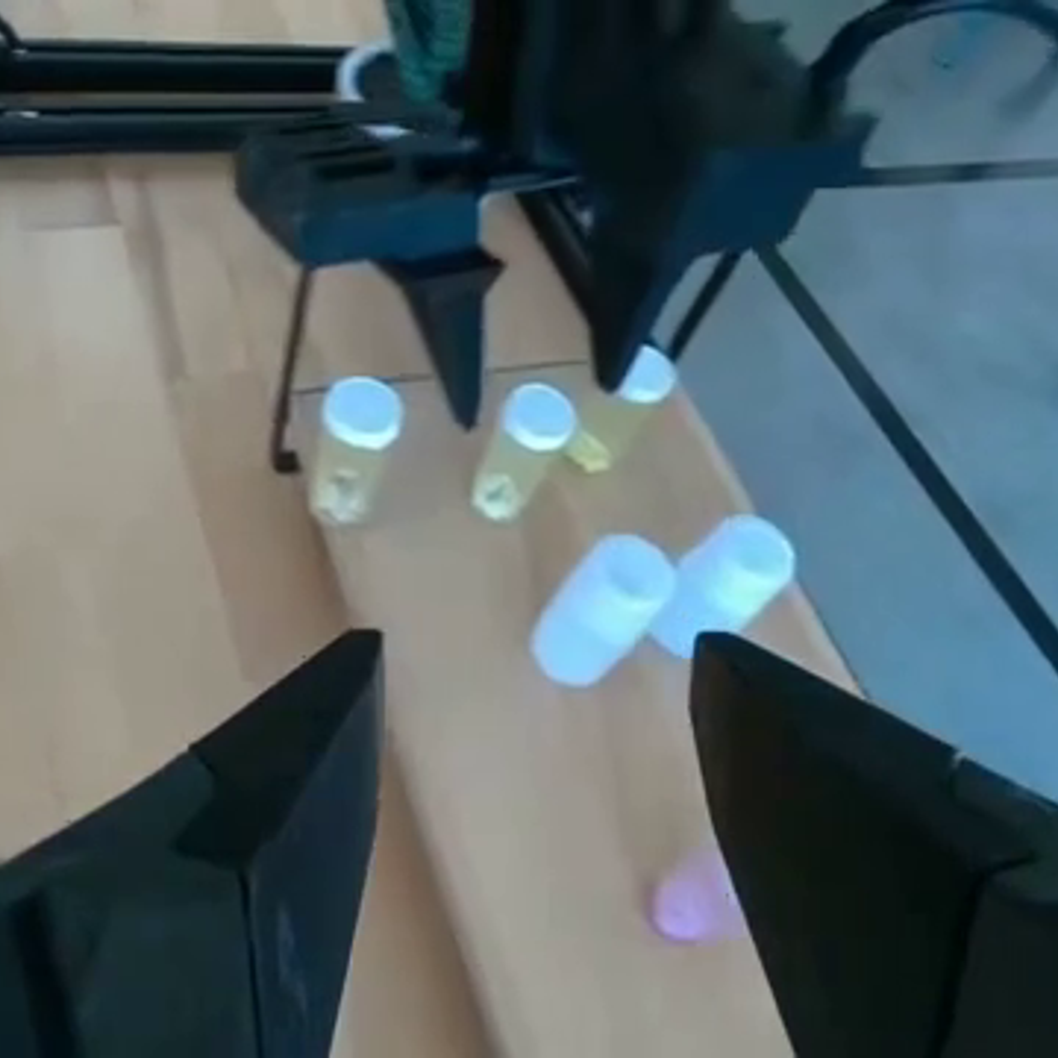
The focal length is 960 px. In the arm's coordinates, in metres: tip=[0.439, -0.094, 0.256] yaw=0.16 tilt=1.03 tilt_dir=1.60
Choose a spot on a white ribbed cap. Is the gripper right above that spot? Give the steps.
White ribbed cap: at (360, 401)
Going straight down, the gripper lands at: (300, 1051)
Error right in the image ≈ -0.009 m (measured parallel to the ground, though from here the point appears right of the landing spot)
Error up in the image ≈ 0.186 m
Image right, in the arm's axes = (cos(yaw), sin(yaw)) = (cos(0.16), sin(0.16)) = (0.987, 0.159)
Image up, in the arm's axes = (-sin(yaw), cos(yaw)) = (-0.159, 0.987)
Move = error right × image right + error up × image up = -0.009 × (0.987, 0.159) + 0.186 × (-0.159, 0.987) = (-0.038, 0.182) m
Target = tip + move = (0.439, -0.094) + (-0.038, 0.182) = (0.401, 0.088) m
Length of the move = √((-0.038)² + 0.182²) = 0.186 m
Lined up (within 0.02 m)? 0.186 ≥ 0.02, so no
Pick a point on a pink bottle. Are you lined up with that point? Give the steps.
Pink bottle: at (697, 906)
Going straight down, the gripper lands at: (300, 1051)
Error right in the image ≈ 0.119 m
Error up in the image ≈ 0.037 m
Image right, in the arm's axes = (cos(yaw), sin(yaw)) = (cos(0.16), sin(0.16)) = (0.987, 0.159)
Image up, in the arm's axes = (-sin(yaw), cos(yaw)) = (-0.159, 0.987)
Move = error right × image right + error up × image up = 0.119 × (0.987, 0.159) + 0.037 × (-0.159, 0.987) = (0.112, 0.055) m
Target = tip + move = (0.439, -0.094) + (0.112, 0.055) = (0.551, -0.039) m
Length of the move = √(0.112² + 0.055²) = 0.125 m
Lined up (within 0.02 m)? 0.125 ≥ 0.02, so no
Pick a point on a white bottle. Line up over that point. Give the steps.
White bottle: at (736, 568)
Going straight down, the gripper lands at: (300, 1051)
Error right in the image ≈ 0.129 m
Error up in the image ≈ 0.141 m
Image right, in the arm's axes = (cos(yaw), sin(yaw)) = (cos(0.16), sin(0.16)) = (0.987, 0.159)
Image up, in the arm's axes = (-sin(yaw), cos(yaw)) = (-0.159, 0.987)
Move = error right × image right + error up × image up = 0.129 × (0.987, 0.159) + 0.141 × (-0.159, 0.987) = (0.105, 0.160) m
Target = tip + move = (0.439, -0.094) + (0.105, 0.160) = (0.544, 0.066) m
Length of the move = √(0.105² + 0.160²) = 0.191 m
Lined up before moving (within 0.02 m)? 0.191 ≥ 0.02, so no
